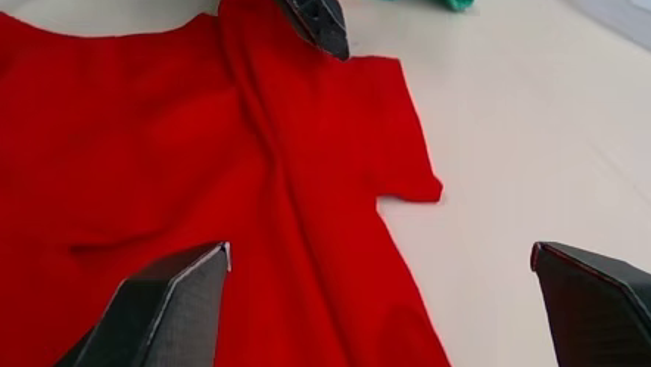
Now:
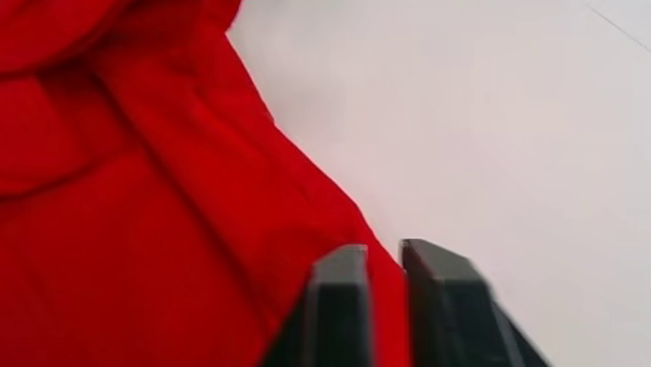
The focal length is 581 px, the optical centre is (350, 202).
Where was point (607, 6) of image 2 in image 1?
[598, 136]
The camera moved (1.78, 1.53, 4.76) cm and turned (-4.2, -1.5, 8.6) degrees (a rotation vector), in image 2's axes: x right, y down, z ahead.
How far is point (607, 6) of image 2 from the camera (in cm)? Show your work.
In image 1: (598, 136)
Lens distortion: small
Without the rotation = (598, 136) rotated by (4.2, 1.5, -8.6) degrees = (603, 53)
Shift in y = 53 - 6 = 47 px
Pixels from centre = 53 - 202 = -149 px
Depth = (focal length * move down - pixels from centre * move ahead) / shift = (581 * 1.53 - (-149) * 4.76) / 47 = (888.93 - (-709.24)) / 47 = 1598.17 / 47 = 34.0 cm
